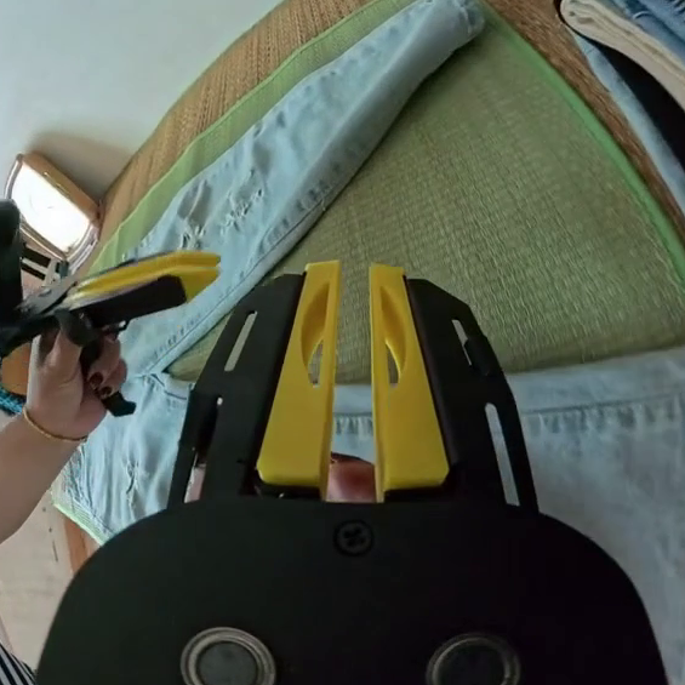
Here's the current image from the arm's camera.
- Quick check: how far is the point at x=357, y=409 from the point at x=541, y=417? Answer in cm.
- Approximately 13.3 cm.
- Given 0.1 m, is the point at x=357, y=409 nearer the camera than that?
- no
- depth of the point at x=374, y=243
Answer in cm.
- About 28.7 cm from the camera.
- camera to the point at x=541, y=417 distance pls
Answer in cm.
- The depth is 19.4 cm.
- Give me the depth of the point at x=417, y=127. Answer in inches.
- The point at x=417, y=127 sits about 10.7 in away.
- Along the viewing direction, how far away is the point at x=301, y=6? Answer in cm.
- The depth is 45.7 cm.
